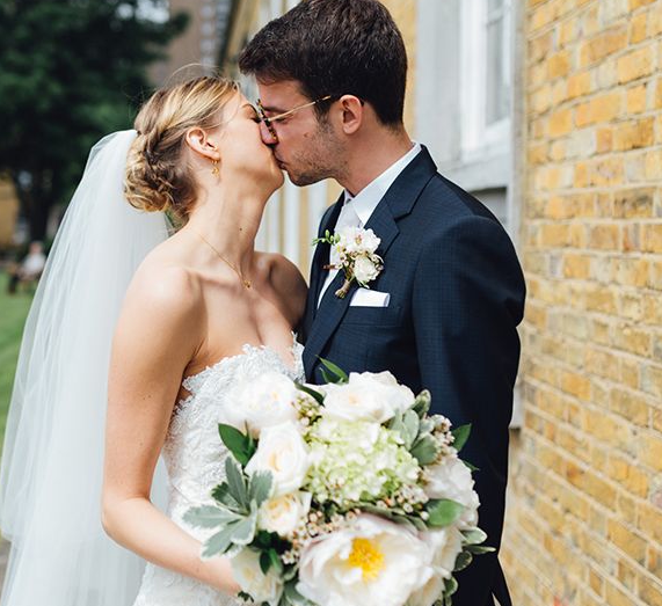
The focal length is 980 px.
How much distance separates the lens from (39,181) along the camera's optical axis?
39.2m

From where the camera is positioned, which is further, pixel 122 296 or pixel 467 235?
pixel 122 296

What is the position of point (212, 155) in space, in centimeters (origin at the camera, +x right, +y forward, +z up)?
(-33, 273, 41)

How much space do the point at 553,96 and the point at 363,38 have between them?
66.7 inches

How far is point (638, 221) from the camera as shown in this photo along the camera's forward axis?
10.2 ft

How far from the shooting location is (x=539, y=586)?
4091 mm

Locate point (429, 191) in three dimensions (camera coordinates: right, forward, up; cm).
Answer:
(24, 238, 27)

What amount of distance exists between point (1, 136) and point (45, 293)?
119 feet

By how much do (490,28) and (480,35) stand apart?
0.32 feet

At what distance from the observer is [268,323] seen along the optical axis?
279 cm

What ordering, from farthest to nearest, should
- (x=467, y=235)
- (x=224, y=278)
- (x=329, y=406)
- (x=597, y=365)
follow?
(x=597, y=365), (x=224, y=278), (x=467, y=235), (x=329, y=406)

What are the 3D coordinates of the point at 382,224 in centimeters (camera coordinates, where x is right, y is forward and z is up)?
(12, 238, 19)

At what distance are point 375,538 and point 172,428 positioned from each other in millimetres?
1027

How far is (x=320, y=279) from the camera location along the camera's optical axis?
2814mm

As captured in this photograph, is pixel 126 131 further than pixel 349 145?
Yes

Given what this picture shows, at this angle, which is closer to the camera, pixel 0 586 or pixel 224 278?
pixel 224 278

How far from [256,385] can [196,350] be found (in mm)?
705

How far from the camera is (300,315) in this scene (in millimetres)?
3006

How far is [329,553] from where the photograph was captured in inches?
65.4

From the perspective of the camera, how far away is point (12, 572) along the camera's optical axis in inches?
121

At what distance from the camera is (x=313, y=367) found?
2401 millimetres

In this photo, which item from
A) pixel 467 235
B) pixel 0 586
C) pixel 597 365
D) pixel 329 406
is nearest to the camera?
pixel 329 406

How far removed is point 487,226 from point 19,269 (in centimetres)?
2610
